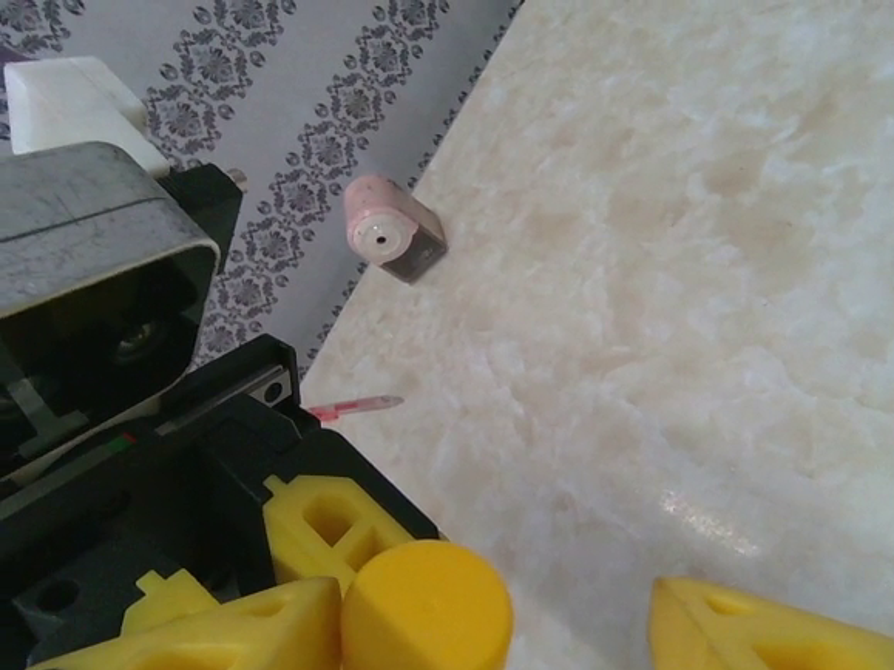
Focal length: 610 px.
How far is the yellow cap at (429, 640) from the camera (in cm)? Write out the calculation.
Actual size ≈ 2.3 cm
Opposite edges: (343, 640), (510, 640)
Apparent size = 510 - 343 = 167 px
Depth = focal length × actual size / apparent size = 610 × 2.3 / 167 = 8.4 cm
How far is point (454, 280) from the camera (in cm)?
54.4
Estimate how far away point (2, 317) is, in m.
0.076
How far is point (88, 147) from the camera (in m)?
0.087
